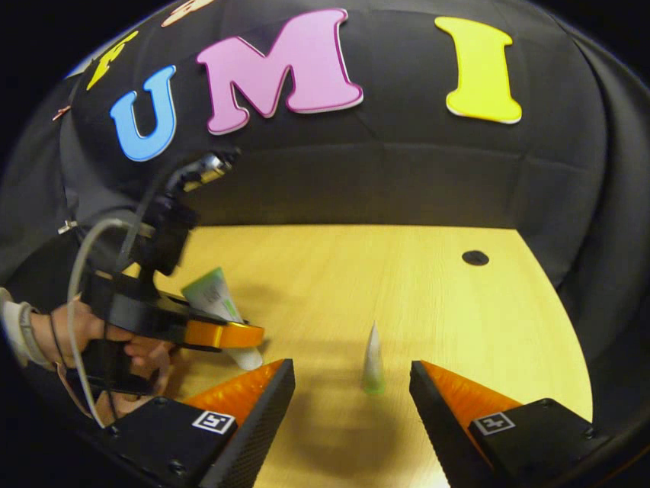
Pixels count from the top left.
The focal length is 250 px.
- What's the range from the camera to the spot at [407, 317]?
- 12.4 inches
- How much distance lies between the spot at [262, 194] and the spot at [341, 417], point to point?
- 22.6 inches
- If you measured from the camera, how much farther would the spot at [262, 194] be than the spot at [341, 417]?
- 16.3 inches
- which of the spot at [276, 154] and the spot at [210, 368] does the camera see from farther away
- The spot at [276, 154]
